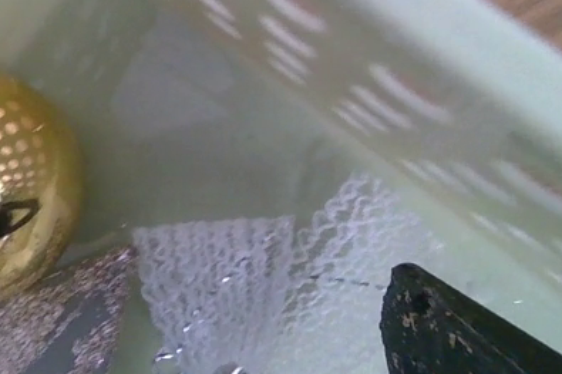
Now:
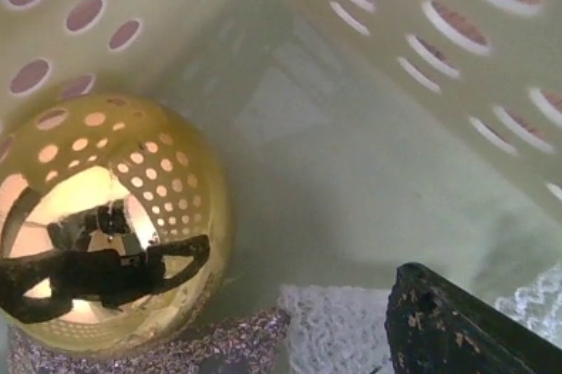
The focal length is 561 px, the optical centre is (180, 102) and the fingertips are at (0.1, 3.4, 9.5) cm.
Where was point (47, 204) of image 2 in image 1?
out of view
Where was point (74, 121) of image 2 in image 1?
out of view
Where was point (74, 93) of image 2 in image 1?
out of view
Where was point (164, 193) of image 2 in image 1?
[8, 152]
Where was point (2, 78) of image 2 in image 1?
out of view
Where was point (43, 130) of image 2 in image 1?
out of view
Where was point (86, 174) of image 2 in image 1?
out of view
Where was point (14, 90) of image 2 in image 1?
out of view
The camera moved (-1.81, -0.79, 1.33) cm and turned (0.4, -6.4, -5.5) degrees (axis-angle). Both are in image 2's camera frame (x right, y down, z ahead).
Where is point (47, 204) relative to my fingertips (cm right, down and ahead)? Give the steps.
Match in image 1: out of view, so can't triangulate
Depth by eye ≈ 9.1 cm
Right of the camera = (x - centre x) × depth / focal length = (47 - 180) × 9.1 / 561 = -2.2 cm
Down from the camera = (y - centre y) × depth / focal length = (204 - 102) × 9.1 / 561 = 1.7 cm
From the fingertips = (right, down, depth) - fingertips = (-2.2, 1.7, 9.1) - (0.1, 3.4, 9.5) = (-2.3, -1.7, -0.4) cm
If I closed now, would that point be between the fingertips? no
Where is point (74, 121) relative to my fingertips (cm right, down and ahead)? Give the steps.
Match in image 1: out of view, so can't triangulate
Depth by eye ≈ 9.7 cm
Right of the camera = (x - centre x) × depth / focal length = (74 - 180) × 9.7 / 561 = -1.8 cm
Down from the camera = (y - centre y) × depth / focal length = (121 - 102) × 9.7 / 561 = 0.3 cm
From the fingertips = (right, down, depth) - fingertips = (-1.8, 0.3, 9.7) - (0.1, 3.4, 9.5) = (-1.9, -3.1, 0.2) cm
If I closed now, would that point be between the fingertips? no
